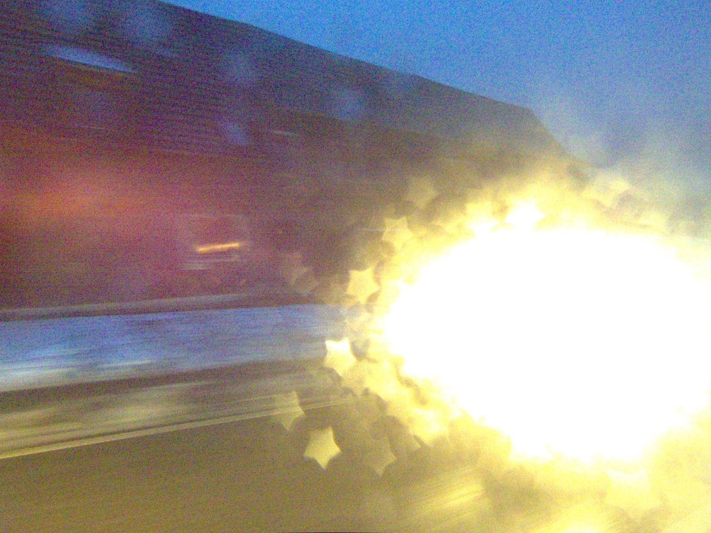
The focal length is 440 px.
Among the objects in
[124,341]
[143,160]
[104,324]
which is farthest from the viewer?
[143,160]

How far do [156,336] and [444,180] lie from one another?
13617 millimetres

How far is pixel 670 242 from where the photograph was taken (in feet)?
16.8

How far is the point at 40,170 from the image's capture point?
32.0 ft

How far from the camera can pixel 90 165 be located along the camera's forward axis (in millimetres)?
10354

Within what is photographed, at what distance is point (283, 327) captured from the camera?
9.05 meters

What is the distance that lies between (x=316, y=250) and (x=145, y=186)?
6.39 metres

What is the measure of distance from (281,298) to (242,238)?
2.09 metres

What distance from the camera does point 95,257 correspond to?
10493mm

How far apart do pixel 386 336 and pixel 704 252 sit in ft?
16.4

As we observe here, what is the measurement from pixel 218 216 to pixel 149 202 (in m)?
1.90

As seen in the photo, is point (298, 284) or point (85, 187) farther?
point (298, 284)

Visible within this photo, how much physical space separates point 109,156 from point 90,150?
416mm

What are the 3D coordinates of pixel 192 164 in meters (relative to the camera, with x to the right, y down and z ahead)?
(-4.51, -2.70, 11.84)

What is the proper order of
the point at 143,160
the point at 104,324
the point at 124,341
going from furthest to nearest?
the point at 143,160 → the point at 104,324 → the point at 124,341

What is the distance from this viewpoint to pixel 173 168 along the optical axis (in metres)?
11.6

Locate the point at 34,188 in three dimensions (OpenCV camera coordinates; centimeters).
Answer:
(-736, -172, 969)

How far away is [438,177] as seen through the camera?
58.5 ft

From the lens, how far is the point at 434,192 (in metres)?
17.7

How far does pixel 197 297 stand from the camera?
39.6ft

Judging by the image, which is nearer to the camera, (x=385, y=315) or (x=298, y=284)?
(x=385, y=315)

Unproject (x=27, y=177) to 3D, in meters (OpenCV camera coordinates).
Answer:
(-7.46, -1.95, 9.60)
